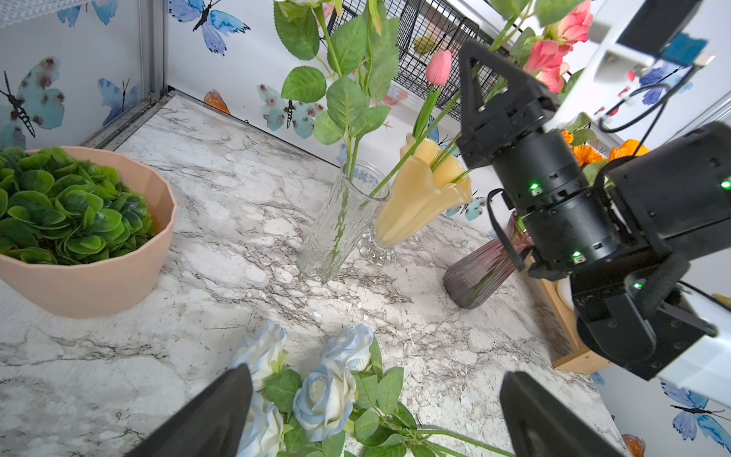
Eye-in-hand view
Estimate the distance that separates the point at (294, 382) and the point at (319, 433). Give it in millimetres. approx. 57 millimetres
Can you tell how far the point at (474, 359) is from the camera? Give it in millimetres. approx. 523 millimetres
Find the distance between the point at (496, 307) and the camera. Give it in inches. approx. 26.1 inches
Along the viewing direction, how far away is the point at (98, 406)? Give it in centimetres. approx. 26.6 centimetres
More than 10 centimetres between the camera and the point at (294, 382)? yes
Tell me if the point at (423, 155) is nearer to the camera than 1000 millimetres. yes
